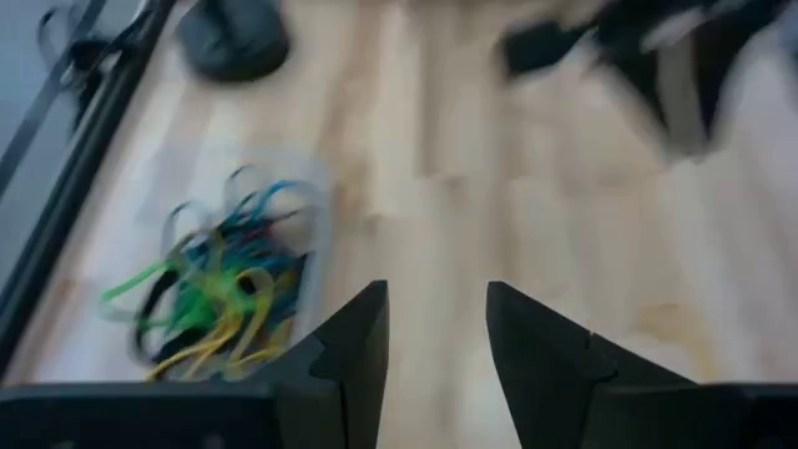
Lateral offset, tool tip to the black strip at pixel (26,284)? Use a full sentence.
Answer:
To be in line with the black strip at pixel (26,284), the fingertips should slide 0.323 metres left.
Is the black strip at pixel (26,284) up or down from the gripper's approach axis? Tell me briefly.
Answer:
The gripper should go down.
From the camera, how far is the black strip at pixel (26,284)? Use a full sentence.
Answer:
Measured from the camera, the black strip at pixel (26,284) is 0.332 metres away.
